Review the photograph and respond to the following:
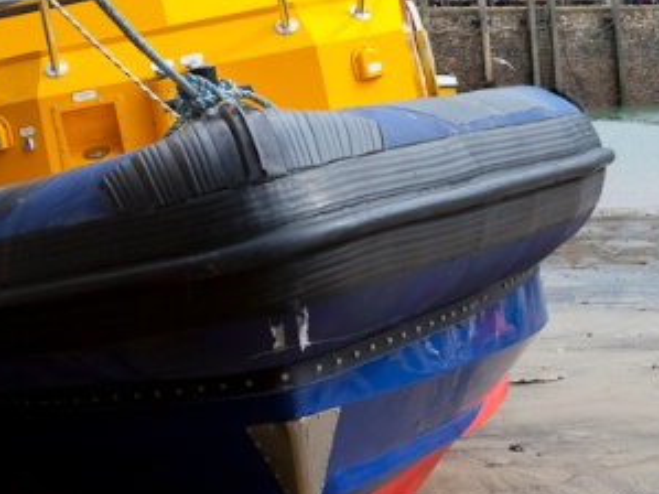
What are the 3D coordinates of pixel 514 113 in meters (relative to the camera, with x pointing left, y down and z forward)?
(-0.57, -0.41, 5.18)

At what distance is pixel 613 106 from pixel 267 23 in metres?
49.2

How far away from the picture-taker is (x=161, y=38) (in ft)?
19.3

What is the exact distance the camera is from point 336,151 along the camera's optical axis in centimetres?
441

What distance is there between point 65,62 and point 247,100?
852mm

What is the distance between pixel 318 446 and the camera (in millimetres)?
4737

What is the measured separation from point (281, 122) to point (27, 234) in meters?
0.76

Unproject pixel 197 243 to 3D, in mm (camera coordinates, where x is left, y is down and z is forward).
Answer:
(328, -10, 4288)

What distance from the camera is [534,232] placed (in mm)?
5276

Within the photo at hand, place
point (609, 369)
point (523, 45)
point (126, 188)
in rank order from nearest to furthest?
point (126, 188) < point (609, 369) < point (523, 45)

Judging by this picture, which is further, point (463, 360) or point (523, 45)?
point (523, 45)

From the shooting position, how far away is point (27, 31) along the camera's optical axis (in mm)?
6079

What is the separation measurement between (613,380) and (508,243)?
12.1 feet

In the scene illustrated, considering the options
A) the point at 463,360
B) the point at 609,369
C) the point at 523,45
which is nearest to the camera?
the point at 463,360

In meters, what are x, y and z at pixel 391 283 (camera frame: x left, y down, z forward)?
(-0.17, 0.10, 4.57)

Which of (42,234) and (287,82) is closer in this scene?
(42,234)

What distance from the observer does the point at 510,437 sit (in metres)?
7.44

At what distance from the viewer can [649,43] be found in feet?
181

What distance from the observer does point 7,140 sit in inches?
227

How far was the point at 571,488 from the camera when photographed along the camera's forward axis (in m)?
6.54

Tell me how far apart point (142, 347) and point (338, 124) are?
78 centimetres

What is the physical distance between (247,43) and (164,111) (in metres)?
0.39
